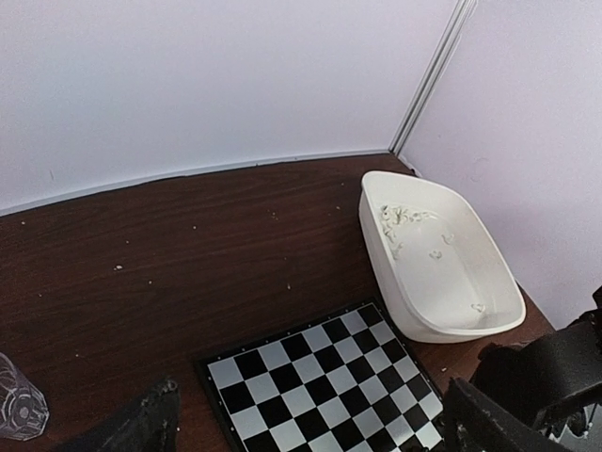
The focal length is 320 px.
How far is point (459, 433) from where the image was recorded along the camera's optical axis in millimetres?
78

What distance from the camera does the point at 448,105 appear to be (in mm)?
756

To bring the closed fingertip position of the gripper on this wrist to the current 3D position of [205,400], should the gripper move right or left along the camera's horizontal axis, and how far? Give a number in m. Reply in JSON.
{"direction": "left", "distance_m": 0.118}

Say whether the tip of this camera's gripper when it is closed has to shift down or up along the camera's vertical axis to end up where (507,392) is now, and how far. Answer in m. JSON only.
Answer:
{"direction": "down", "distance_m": 0.033}

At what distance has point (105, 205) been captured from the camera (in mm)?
459

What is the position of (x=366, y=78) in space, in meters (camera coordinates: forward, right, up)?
(0.669, 0.133, 0.363)

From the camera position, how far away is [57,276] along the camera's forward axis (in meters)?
0.348

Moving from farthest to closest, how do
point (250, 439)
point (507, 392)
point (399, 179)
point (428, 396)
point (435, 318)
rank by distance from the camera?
point (399, 179)
point (435, 318)
point (428, 396)
point (250, 439)
point (507, 392)

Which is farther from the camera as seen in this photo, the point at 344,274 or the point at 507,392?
the point at 344,274

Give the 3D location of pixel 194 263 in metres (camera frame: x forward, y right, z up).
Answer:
(0.438, -0.167, -0.041)

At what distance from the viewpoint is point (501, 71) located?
0.604 m

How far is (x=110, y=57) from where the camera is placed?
35.8cm

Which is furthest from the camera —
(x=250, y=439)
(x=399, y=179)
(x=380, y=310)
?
(x=399, y=179)

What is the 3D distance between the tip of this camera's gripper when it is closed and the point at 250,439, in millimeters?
261

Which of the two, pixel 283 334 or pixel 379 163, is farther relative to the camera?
pixel 379 163

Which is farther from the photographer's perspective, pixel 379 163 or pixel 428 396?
pixel 379 163

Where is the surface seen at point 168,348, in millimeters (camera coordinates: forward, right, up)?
(343, -171, -139)

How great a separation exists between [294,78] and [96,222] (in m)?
0.450

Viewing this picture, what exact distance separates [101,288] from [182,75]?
0.355m

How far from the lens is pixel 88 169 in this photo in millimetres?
459

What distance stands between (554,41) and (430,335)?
0.695 meters

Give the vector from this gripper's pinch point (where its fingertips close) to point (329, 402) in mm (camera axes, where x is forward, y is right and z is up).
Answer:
(245, 23, -145)

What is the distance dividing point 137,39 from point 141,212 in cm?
27.8

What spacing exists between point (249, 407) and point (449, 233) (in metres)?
0.551

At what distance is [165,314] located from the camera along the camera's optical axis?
1.217 ft

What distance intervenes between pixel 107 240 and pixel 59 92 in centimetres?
24.5

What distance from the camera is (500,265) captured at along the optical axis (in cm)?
53.0
